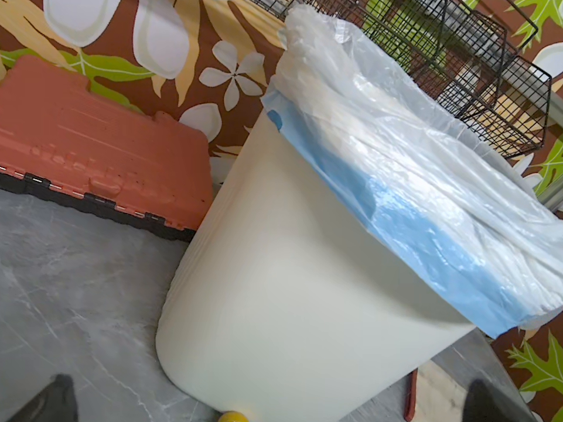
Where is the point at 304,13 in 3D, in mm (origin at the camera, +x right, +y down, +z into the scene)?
(16, -137, 284)

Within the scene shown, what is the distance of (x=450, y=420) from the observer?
55.8cm

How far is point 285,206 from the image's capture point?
0.824 ft

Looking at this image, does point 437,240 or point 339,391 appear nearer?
point 437,240

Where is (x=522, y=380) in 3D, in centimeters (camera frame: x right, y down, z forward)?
(48.0, 31.4, 83.5)

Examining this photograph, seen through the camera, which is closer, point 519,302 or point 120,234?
point 519,302

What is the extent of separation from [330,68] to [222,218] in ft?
0.472

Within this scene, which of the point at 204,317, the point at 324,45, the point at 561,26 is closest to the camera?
the point at 324,45

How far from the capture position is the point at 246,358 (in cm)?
32.3

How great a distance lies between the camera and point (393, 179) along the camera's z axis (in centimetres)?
19.8

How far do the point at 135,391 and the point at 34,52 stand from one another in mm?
419

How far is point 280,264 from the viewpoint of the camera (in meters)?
0.269

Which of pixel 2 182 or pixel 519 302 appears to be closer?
pixel 519 302

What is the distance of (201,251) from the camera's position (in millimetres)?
338

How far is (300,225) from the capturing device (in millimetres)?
251

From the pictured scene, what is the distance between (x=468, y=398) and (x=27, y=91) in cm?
50.0

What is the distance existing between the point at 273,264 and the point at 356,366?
11.2 cm

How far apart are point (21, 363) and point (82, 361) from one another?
0.045 meters

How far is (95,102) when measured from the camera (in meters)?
0.492

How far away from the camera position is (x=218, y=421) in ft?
1.171

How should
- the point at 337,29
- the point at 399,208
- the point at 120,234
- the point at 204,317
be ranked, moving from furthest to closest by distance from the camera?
the point at 120,234 → the point at 337,29 → the point at 204,317 → the point at 399,208

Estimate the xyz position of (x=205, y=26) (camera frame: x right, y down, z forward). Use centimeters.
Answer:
(-10.4, -23.5, 51.8)

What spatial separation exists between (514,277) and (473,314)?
1.14 inches
